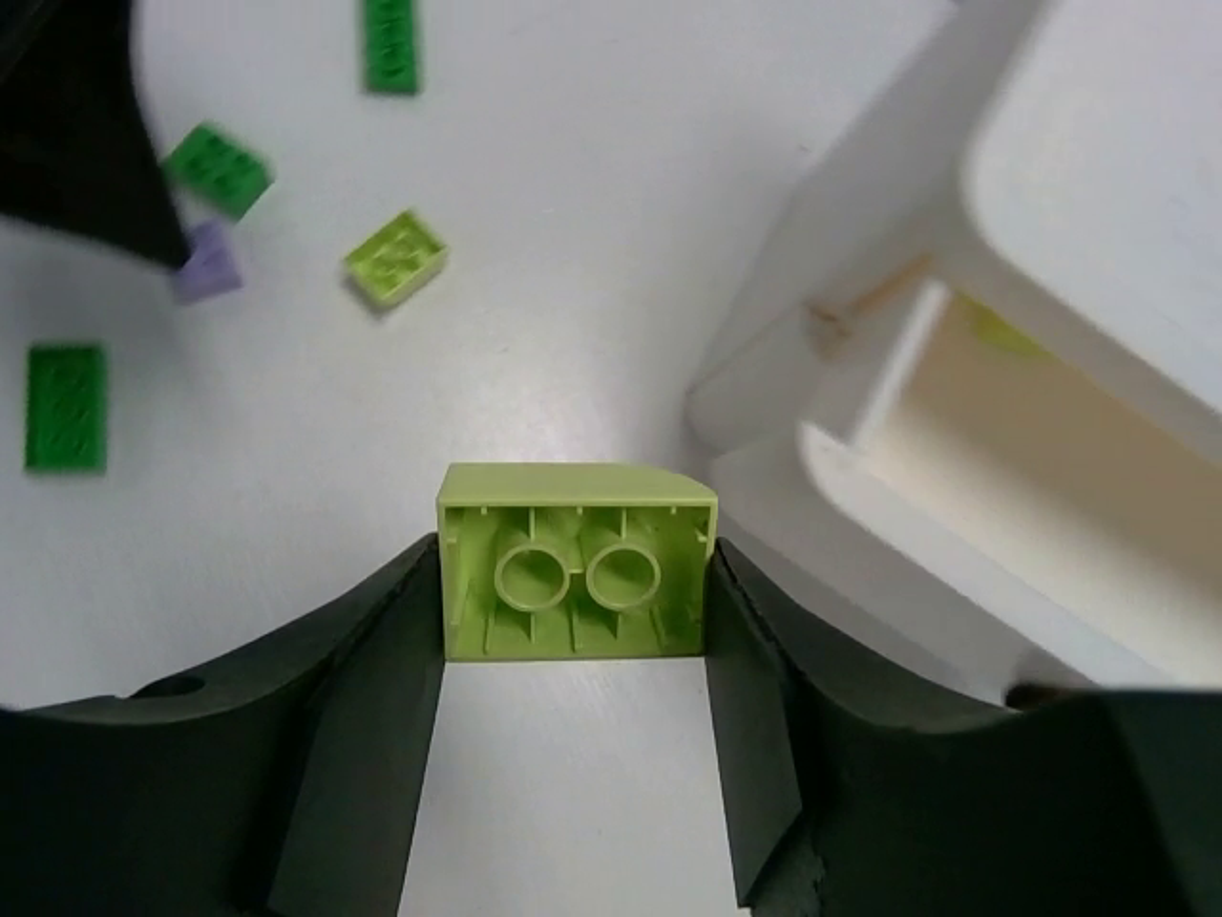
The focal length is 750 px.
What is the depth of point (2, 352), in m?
0.37
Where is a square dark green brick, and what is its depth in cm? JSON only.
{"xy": [65, 377], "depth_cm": 36.6}
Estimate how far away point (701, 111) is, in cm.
47.3
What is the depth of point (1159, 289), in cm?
21.6
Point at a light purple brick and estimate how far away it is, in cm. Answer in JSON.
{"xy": [210, 276], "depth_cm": 37.8}
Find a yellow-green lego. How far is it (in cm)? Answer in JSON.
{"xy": [405, 253], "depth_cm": 40.5}
